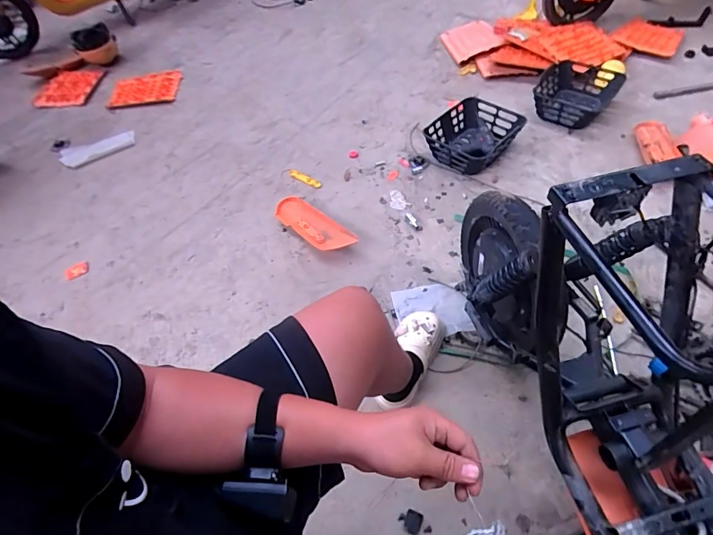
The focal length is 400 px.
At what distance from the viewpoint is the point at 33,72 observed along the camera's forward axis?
2.132 m

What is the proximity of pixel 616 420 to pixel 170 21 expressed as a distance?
8.744 ft

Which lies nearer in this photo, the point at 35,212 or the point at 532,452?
the point at 532,452

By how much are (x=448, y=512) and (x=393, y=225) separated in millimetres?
867

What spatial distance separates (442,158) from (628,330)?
34.07 inches

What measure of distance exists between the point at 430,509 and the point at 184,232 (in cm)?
115.6

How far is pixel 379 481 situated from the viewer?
930mm

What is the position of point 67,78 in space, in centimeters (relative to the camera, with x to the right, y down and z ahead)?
(-143.9, -94.0, 200.8)

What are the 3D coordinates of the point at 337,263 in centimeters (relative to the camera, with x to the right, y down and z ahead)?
(-6.2, -1.3, 131.9)

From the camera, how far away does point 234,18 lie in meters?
2.266

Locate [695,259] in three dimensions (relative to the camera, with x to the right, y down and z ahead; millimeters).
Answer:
(496, -12, 591)

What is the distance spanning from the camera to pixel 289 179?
5.182 feet

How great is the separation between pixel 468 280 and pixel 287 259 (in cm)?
64.4

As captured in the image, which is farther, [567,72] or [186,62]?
[186,62]

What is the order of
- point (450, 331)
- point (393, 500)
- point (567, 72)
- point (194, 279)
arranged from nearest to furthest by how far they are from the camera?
point (393, 500) → point (450, 331) → point (194, 279) → point (567, 72)

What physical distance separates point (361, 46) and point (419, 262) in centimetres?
165.1

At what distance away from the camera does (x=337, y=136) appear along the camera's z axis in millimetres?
1742

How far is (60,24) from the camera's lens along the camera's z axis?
2.043 m

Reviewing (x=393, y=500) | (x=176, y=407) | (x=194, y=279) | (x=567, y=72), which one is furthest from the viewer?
(x=567, y=72)

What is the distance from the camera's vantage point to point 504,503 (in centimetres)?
88.3

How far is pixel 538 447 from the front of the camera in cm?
96.0

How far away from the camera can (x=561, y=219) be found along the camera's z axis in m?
0.517
